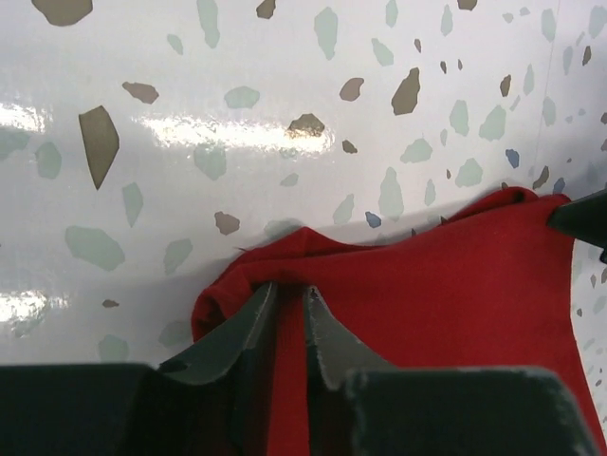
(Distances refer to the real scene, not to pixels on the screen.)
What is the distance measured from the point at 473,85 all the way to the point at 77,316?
215 millimetres

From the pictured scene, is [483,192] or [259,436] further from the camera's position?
[483,192]

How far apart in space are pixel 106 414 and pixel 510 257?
0.231 metres

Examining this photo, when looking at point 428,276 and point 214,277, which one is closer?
point 214,277

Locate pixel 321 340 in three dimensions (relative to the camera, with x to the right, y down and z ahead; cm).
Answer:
(0.3, 2.6, 8.9)

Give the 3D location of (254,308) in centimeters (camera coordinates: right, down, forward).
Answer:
(-1.7, 2.4, 11.4)

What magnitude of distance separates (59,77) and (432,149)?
0.164m

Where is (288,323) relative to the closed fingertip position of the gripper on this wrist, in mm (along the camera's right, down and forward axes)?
(-1, 15, 8)

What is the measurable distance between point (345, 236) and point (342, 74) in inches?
2.87

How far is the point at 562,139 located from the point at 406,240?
148 millimetres

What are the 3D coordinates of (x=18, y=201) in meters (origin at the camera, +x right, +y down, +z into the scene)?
(-0.094, -0.009, 0.118)

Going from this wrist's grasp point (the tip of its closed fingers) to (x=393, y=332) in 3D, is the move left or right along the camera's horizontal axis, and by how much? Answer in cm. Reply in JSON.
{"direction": "right", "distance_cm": 5.0}

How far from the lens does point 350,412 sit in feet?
0.111

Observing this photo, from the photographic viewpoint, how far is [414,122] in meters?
0.185

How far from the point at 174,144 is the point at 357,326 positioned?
0.113 metres

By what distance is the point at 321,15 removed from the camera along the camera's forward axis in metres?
0.153

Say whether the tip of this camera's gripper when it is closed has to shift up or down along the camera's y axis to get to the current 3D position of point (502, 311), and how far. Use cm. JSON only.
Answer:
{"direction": "down", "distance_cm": 2.4}

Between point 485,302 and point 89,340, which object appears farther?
point 485,302

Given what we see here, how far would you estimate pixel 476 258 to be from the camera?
0.204 metres

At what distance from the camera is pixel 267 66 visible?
0.147m

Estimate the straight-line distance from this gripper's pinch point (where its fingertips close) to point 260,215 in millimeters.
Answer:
35

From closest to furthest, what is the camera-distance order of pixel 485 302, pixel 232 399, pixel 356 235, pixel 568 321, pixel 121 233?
pixel 232 399, pixel 121 233, pixel 356 235, pixel 485 302, pixel 568 321

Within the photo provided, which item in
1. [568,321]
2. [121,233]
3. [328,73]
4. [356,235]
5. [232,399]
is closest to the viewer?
[232,399]

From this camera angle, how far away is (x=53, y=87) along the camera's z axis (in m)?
0.117

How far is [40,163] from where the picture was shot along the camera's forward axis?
118 millimetres

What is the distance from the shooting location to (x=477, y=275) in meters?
0.207

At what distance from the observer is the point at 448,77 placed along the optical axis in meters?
0.190
